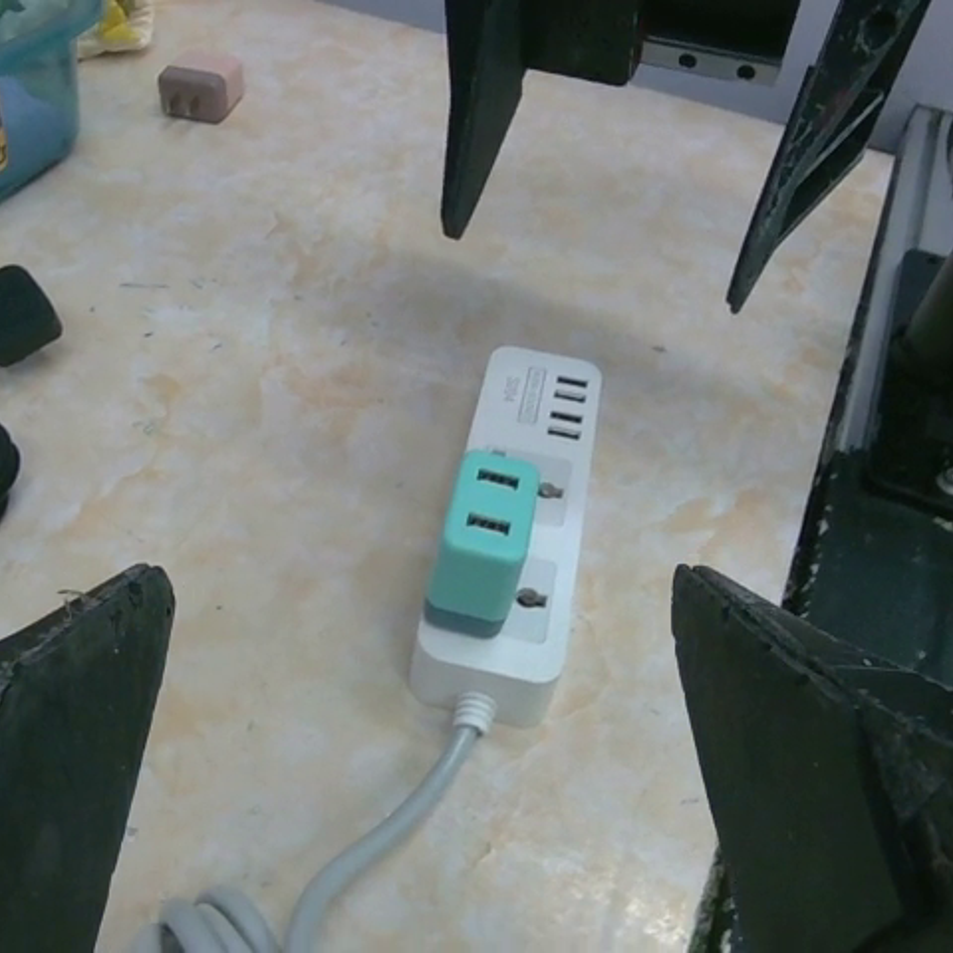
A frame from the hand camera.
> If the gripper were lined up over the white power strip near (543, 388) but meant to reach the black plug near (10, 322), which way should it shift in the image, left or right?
left
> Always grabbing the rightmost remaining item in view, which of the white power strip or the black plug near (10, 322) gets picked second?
the black plug
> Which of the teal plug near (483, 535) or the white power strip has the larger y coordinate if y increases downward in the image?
the teal plug
